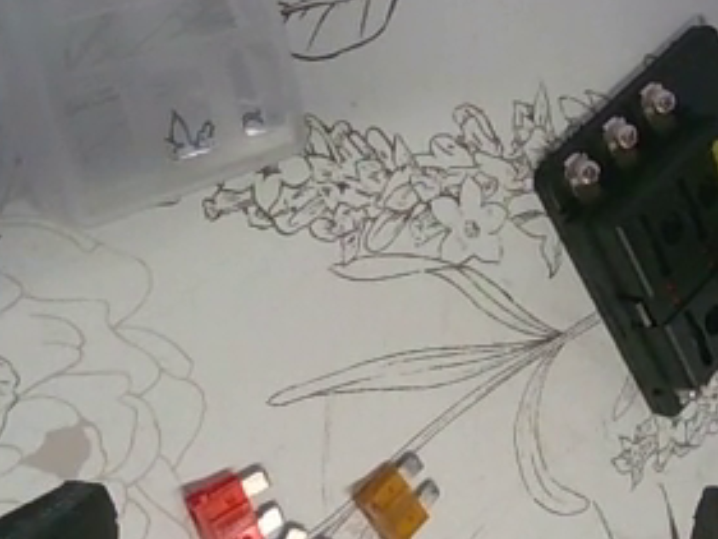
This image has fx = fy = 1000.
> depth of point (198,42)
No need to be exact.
roughly 21 centimeters
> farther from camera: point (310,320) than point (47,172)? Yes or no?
yes
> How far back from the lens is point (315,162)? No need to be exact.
roughly 22 centimeters
